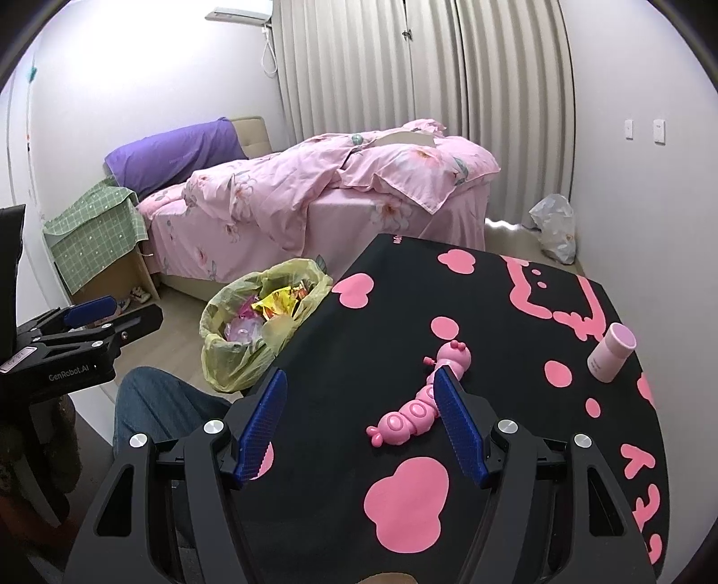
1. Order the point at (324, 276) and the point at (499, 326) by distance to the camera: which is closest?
The point at (499, 326).
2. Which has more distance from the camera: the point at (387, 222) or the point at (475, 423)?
The point at (387, 222).
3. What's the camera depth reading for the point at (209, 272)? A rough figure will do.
About 1.12 meters.
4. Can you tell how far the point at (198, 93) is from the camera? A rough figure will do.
About 1.54 meters.
